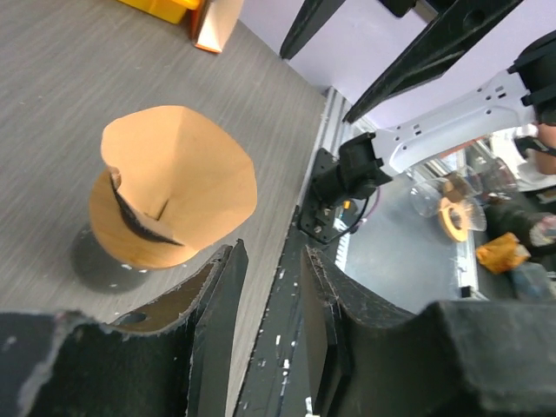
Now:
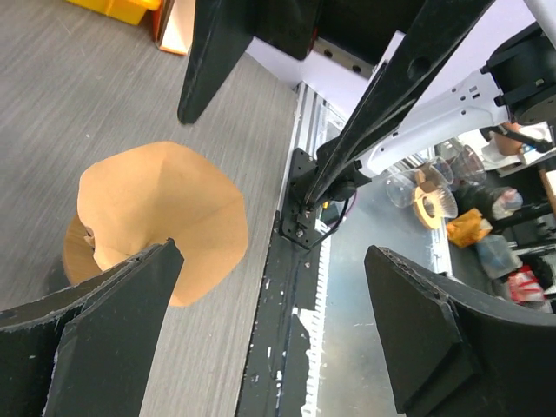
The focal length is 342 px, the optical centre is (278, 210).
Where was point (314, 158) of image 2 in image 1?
[337, 158]
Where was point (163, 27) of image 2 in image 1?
[200, 26]
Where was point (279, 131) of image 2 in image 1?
[304, 131]
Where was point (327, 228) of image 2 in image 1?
[346, 227]
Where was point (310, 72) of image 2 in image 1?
[340, 78]
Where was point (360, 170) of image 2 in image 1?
[381, 168]
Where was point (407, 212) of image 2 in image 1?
[432, 222]
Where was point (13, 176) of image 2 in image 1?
[54, 147]
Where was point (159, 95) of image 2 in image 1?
[191, 88]
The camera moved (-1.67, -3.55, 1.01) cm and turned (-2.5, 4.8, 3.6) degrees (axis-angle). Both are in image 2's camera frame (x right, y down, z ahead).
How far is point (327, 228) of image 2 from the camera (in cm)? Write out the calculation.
Same point in image 1: (346, 227)
Lens distortion: small
Without the rotation = (346, 227) rotated by (2.5, -4.8, -3.6) degrees = (317, 209)
Parallax in y = 209 − 228 = -19 px
Pixels from centre = 209 − 210 = -1 px
Depth = (focal length × move down − pixels from centre × move ahead) ÷ parallax = (342 × (-3.55) − (-1) × 1.01) ÷ (-19) = (-1214.1 − (-1.01)) ÷ (-19) = -1213.09 ÷ (-19) = 63.8 cm
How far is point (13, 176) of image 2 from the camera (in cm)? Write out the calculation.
Same point in image 1: (54, 147)
Lens distortion: small
Without the rotation = (54, 147) rotated by (2.5, -4.8, -3.6) degrees = (4, 143)
Parallax in y = 143 − 176 = -33 px
Pixels from centre = 143 − 210 = -67 px
Depth = (focal length × move down − pixels from centre × move ahead) ÷ parallax = (342 × (-3.55) − (-67) × 1.01) ÷ (-33) = (-1214.1 − (-67.67)) ÷ (-33) = -1146.43 ÷ (-33) = 34.7 cm
